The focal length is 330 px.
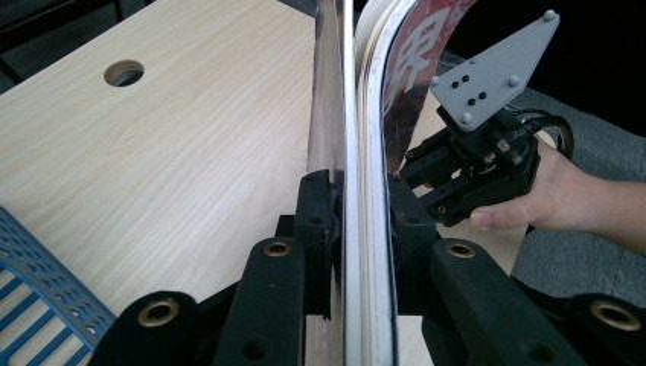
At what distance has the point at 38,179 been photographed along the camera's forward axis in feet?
1.15

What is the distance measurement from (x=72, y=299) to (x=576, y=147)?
4.869ft

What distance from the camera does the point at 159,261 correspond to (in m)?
0.32

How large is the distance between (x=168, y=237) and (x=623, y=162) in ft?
4.93

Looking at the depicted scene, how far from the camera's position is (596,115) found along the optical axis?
3.548 feet

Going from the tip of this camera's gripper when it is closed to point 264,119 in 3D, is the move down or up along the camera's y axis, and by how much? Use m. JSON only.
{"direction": "up", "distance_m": 0.086}

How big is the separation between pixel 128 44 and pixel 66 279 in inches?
13.12

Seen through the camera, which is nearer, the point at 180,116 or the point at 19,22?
the point at 180,116

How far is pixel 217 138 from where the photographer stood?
0.39 metres

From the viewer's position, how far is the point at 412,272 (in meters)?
0.08

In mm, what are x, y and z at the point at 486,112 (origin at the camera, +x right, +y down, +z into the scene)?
(101, -44, 203)

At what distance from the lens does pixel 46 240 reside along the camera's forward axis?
320 millimetres

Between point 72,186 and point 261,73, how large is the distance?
256 millimetres

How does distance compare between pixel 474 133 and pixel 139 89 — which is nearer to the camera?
pixel 474 133

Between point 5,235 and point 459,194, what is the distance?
0.36m

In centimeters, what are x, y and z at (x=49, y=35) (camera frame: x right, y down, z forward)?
(-113.0, -60.9, 135.7)

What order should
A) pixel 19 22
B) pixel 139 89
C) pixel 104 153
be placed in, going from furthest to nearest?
pixel 19 22, pixel 139 89, pixel 104 153

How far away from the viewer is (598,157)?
1179mm

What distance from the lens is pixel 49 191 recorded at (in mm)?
345

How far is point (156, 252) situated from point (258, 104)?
0.21 metres

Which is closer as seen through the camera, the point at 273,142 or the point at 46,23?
the point at 273,142

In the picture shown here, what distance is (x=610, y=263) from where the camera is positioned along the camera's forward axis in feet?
3.40

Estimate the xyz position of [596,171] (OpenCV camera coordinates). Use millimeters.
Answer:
(960, -41, 1151)

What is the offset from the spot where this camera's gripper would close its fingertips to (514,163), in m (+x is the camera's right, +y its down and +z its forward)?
(0.116, -0.020, 0.102)

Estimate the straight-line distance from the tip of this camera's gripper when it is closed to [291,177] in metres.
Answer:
0.26

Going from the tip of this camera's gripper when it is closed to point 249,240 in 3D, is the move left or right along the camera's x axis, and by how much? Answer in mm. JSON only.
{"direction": "left", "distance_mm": 84}

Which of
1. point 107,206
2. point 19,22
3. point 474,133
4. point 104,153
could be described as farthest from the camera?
point 19,22
